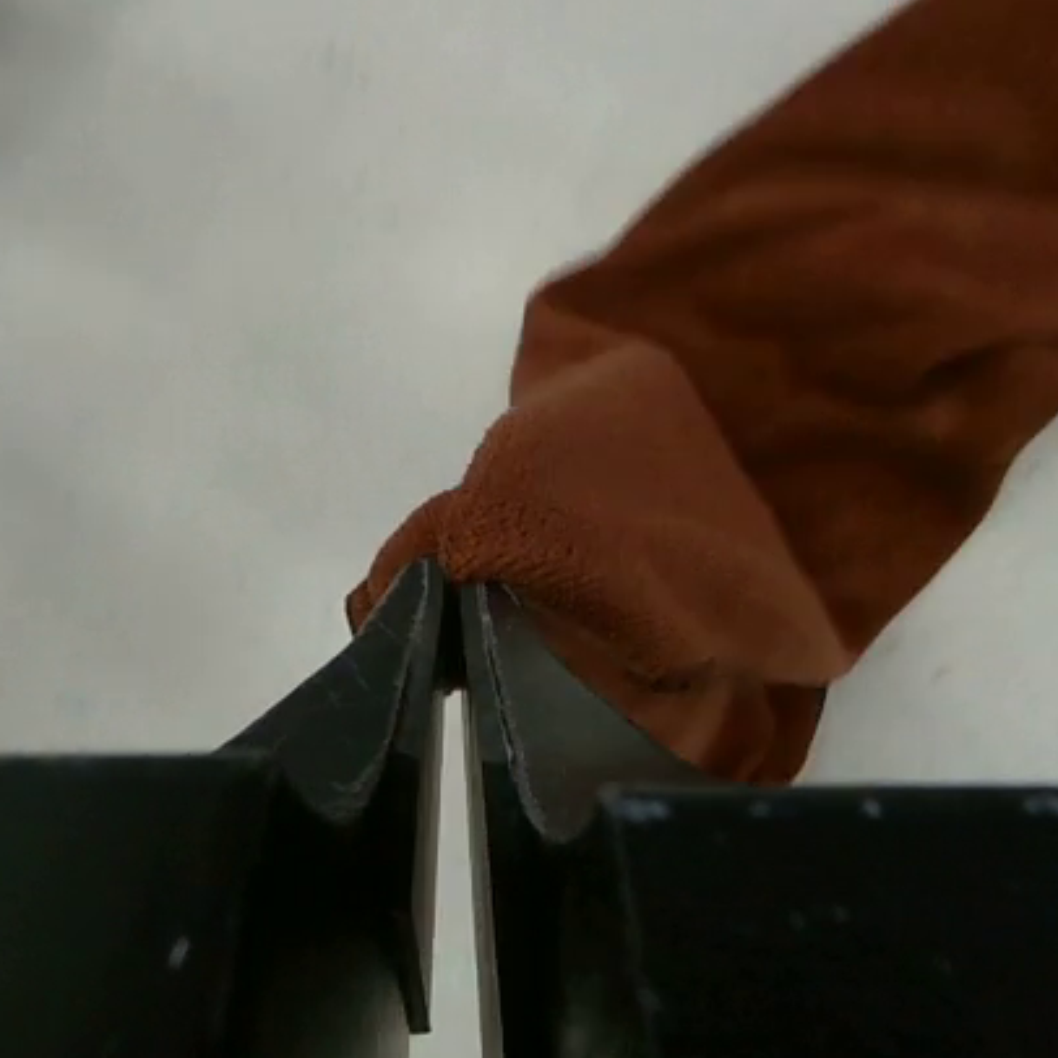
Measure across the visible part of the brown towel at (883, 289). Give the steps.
True span ~ 12.6 cm
Edge pixels: (726, 145), (1035, 429)
Apparent span = sqrt((1035 - 726)**2 + (429 - 145)**2) = 420 px
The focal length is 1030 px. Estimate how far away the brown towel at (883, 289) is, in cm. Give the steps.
Depth = focal length * true span / apparent span = 1030 * 12.6 / 420 = 30.9 cm
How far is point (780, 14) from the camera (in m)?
0.355
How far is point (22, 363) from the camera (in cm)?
44.4
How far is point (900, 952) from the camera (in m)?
0.031
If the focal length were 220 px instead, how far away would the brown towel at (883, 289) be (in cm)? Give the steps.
Depth = focal length * true span / apparent span = 220 * 12.6 / 420 = 6.6 cm
